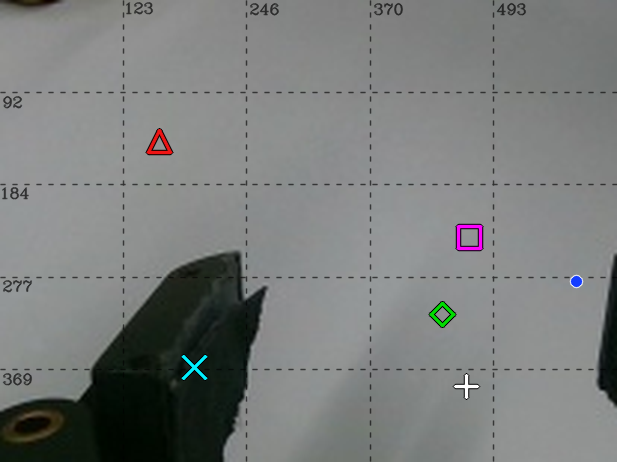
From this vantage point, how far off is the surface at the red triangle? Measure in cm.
23.9 cm
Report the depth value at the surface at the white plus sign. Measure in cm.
19.1 cm
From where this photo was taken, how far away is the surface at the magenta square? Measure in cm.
22.1 cm
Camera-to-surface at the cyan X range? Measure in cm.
7.7 cm
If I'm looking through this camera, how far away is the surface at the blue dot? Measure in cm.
21.3 cm
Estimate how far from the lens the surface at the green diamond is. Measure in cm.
20.4 cm
